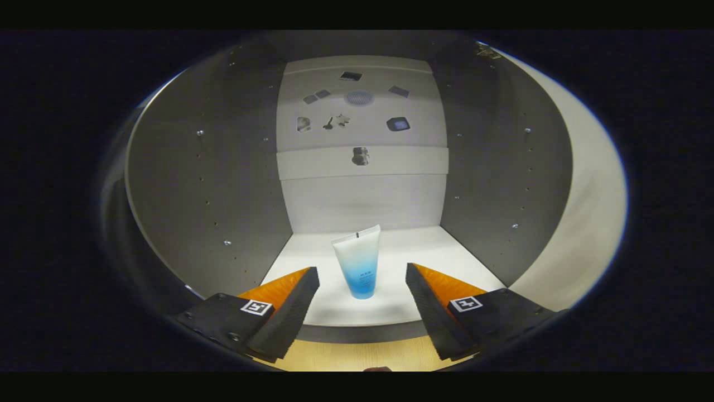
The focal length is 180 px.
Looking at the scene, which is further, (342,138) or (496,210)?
(342,138)

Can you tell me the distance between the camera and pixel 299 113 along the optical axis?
1.097 ft

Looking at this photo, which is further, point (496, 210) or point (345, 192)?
point (345, 192)

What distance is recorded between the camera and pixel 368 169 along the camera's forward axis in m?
0.39

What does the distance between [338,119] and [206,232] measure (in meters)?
0.34

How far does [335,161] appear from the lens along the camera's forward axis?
1.234 feet

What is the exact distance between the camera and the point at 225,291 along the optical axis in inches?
6.23

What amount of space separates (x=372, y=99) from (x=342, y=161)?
0.18m

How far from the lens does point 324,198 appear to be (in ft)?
1.33

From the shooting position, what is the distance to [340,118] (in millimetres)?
344

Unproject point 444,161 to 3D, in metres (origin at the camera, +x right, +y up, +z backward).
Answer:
(0.191, 0.124, -0.376)

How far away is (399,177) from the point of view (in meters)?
0.39

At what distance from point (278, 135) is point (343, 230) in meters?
0.30

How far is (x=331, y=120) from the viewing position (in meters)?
0.34

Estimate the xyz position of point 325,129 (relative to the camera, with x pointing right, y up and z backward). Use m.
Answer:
(-0.076, 0.193, -0.351)

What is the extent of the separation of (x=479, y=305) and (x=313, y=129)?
41.3cm

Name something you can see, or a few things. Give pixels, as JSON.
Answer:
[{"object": "open cabinet", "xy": [201, 183]}]
